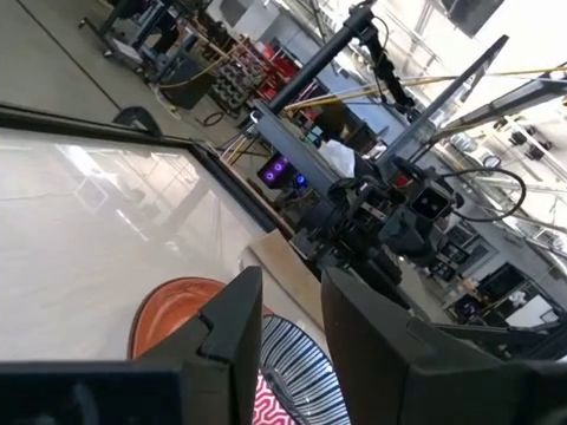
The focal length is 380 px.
Determine whether the spot at pixel <11, 92> is positioned farther from the camera than the spot at pixel <419, 67>. -> No.
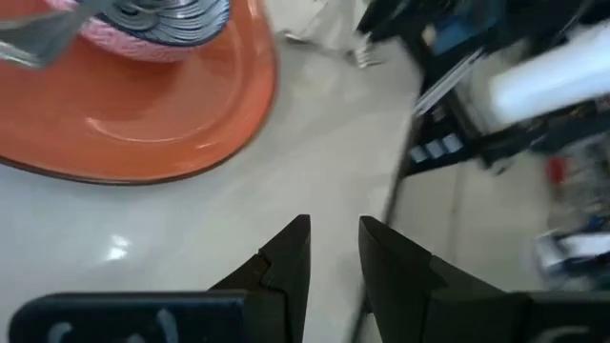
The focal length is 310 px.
Determine whether the spot at pixel <147, 87> is positioned farther from the camera than the spot at pixel <538, 35>. -> No.
